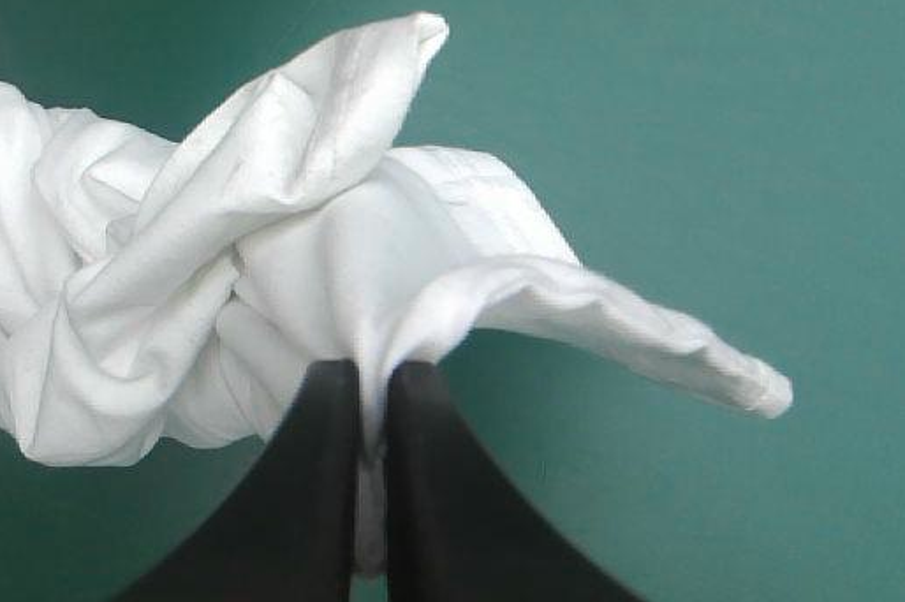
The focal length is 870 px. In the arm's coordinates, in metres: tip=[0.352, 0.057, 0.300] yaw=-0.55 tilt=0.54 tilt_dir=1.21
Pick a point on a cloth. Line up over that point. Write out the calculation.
Cloth: pixel (155, 287)
Going straight down, the gripper lands at: (424, 372)
Error right in the picture ≈ -0.060 m
Error up in the picture ≈ 0.023 m
Picture right, in the arm's axes = (cos(yaw), sin(yaw)) = (cos(-0.55), sin(-0.55)) = (0.853, -0.523)
Picture up, in the arm's axes = (-sin(yaw), cos(yaw)) = (0.523, 0.853)
Move = error right × picture right + error up × picture up = -0.060 × (0.853, -0.523) + 0.023 × (0.523, 0.853) = (-0.039, 0.051) m
New position = tip + move = (0.352, 0.057) + (-0.039, 0.051) = (0.313, 0.108) m
Length of the move = √((-0.039)² + 0.051²) = 0.064 m
Lined up to begin with (within 0.02 m)? 0.064 ≥ 0.02, so no
